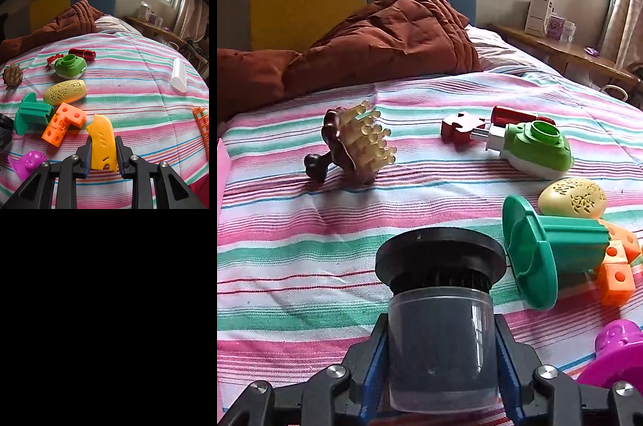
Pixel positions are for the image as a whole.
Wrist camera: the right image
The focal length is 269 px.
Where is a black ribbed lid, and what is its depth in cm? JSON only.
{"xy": [441, 259], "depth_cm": 9.9}
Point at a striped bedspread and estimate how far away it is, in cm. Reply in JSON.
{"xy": [294, 249], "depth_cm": 15.1}
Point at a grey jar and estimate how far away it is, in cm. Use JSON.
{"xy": [441, 349], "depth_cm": 8.7}
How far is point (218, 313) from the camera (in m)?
0.115
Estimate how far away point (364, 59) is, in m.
0.287
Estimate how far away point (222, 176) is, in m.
0.170
